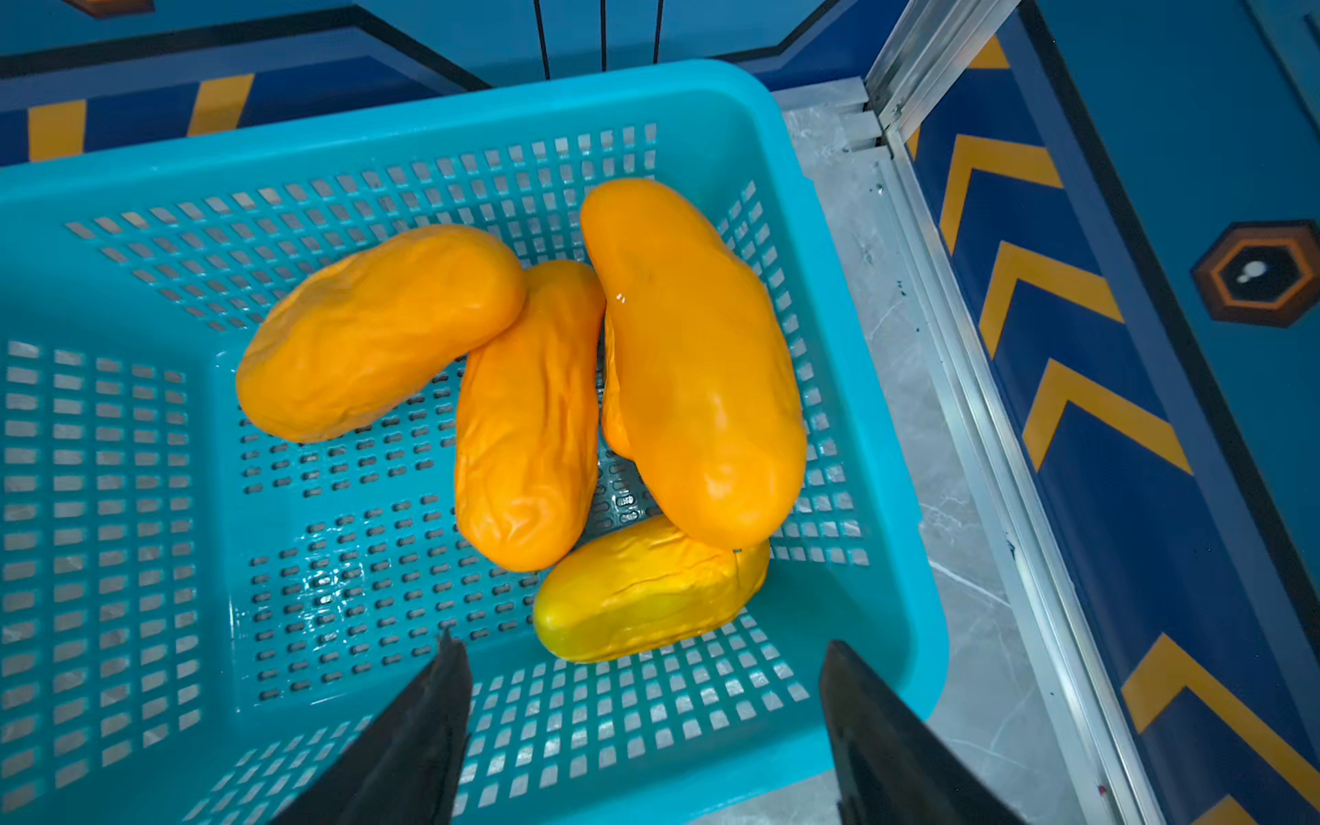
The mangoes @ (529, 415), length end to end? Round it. 14 centimeters
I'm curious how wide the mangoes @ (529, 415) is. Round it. 7 centimeters
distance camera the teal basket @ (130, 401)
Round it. 22 centimeters
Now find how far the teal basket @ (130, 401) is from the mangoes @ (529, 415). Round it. 19 centimeters
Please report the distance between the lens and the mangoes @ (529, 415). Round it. 21 centimeters
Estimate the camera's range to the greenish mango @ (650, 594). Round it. 21 centimeters
